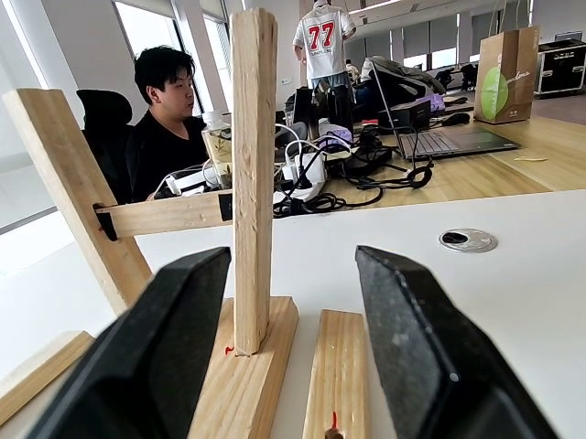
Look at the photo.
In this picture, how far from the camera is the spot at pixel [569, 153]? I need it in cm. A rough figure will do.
55 cm
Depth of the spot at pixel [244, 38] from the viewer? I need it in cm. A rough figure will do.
15 cm
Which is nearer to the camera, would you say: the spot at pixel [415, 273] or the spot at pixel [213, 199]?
The spot at pixel [415, 273]
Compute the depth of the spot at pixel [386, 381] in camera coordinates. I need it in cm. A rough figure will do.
7 cm
